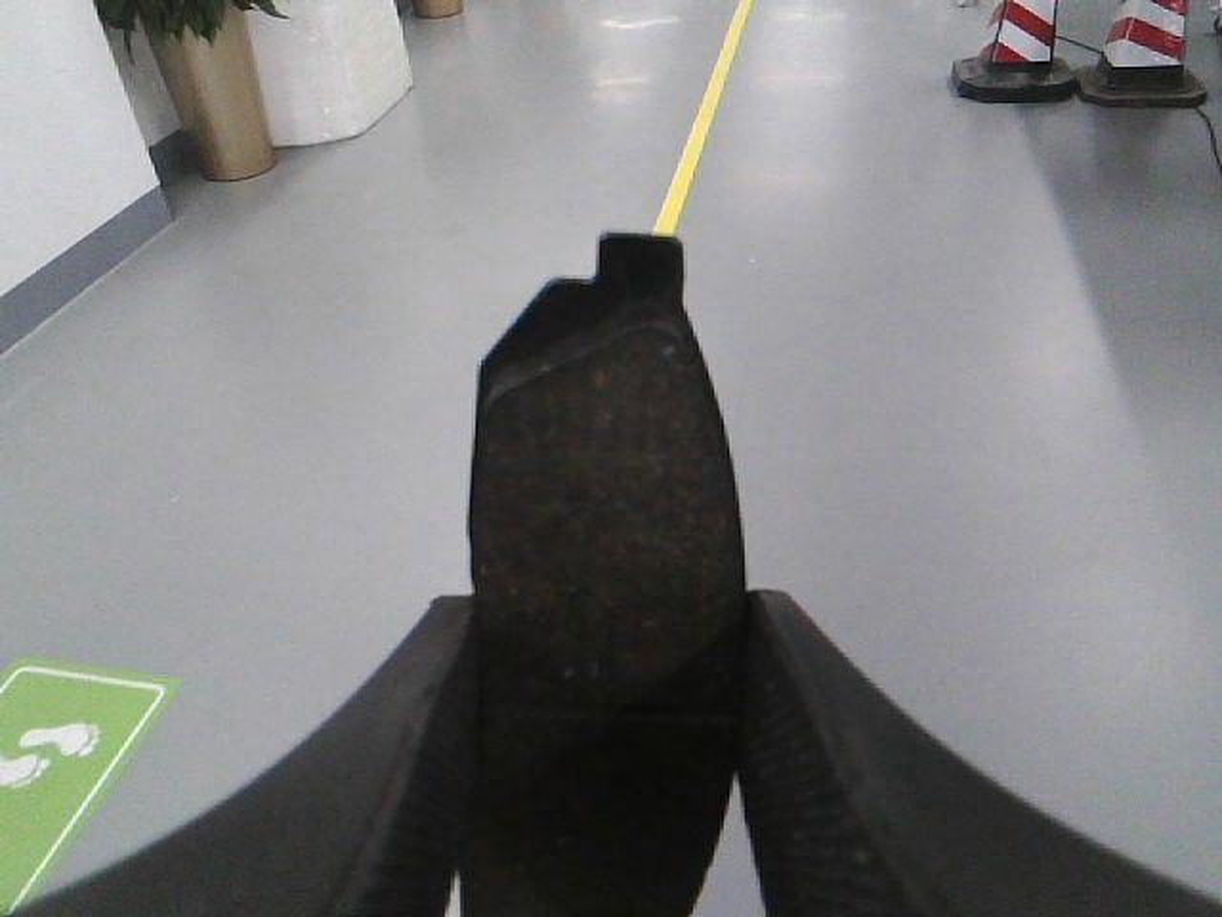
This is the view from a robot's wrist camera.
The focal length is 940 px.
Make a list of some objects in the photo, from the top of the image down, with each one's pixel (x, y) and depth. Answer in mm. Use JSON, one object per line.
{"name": "red white traffic cone", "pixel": [1018, 62], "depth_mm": 3219}
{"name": "red white traffic cone", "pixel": [1140, 63], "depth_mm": 3104}
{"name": "brown plant pot", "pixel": [212, 86], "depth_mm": 2918}

